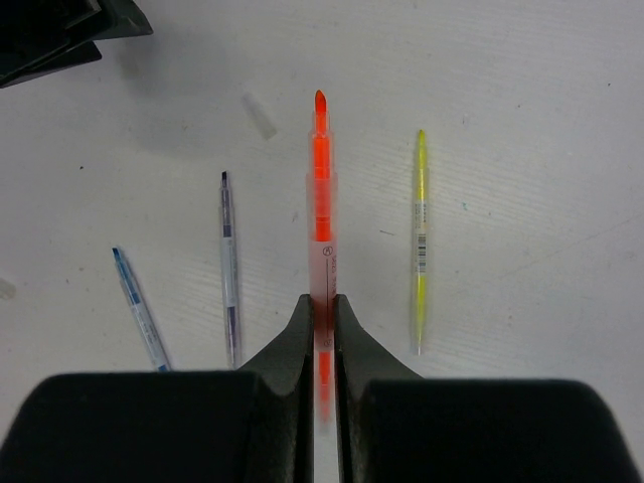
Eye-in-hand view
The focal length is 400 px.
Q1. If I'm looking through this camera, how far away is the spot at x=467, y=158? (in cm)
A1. 25.3

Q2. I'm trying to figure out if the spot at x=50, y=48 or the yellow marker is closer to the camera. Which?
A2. spot at x=50, y=48

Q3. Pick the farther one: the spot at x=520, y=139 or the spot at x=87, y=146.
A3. spot at x=87, y=146

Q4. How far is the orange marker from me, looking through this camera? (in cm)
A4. 11.9

